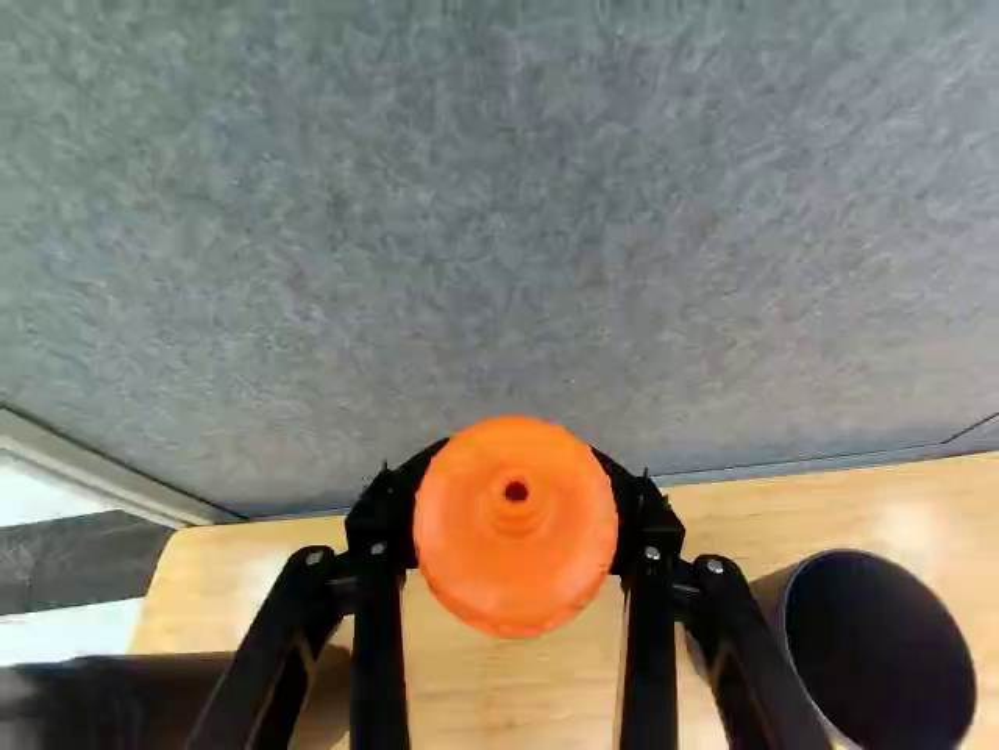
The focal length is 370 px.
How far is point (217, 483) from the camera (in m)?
0.341
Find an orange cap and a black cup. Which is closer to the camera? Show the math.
Orange cap: pixel (515, 519), depth ≈ 11.1 cm
Black cup: pixel (876, 649), depth ≈ 20.7 cm
Depths: 11.1 < 20.7
Closer to the camera: orange cap
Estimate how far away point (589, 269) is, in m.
0.179
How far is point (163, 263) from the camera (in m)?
0.156
